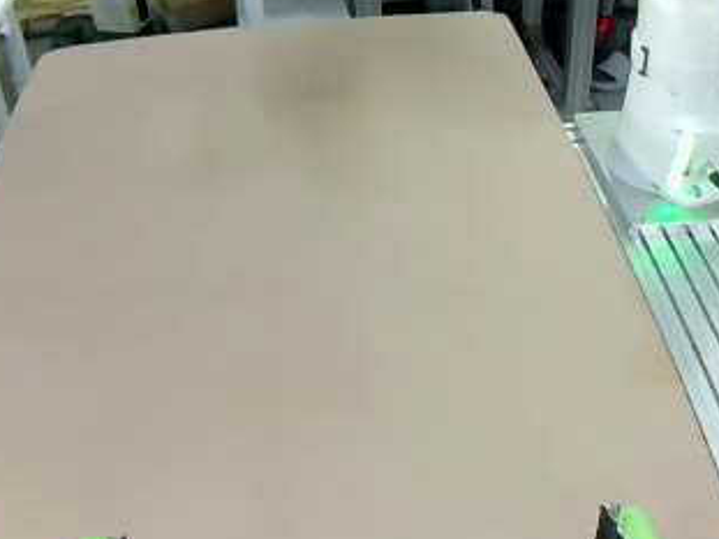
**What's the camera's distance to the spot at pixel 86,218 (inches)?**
29.8

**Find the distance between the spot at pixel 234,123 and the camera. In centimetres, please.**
86.5

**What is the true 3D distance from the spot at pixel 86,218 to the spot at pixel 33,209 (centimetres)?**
6.5

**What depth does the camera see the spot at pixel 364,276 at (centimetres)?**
68.0

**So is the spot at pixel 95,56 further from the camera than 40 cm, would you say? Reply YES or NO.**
YES

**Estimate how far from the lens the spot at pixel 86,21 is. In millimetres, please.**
2580

